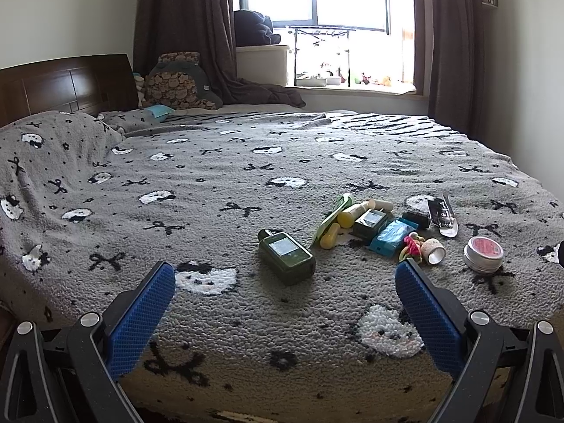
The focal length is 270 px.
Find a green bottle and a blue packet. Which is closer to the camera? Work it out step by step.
Green bottle: at (292, 263), depth ≈ 33.1 cm
Blue packet: at (390, 239), depth ≈ 39.0 cm
Comparison: 33.1 < 39.0
Answer: green bottle
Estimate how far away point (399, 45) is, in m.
2.00
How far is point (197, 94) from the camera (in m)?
1.69
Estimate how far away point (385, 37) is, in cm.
220.3
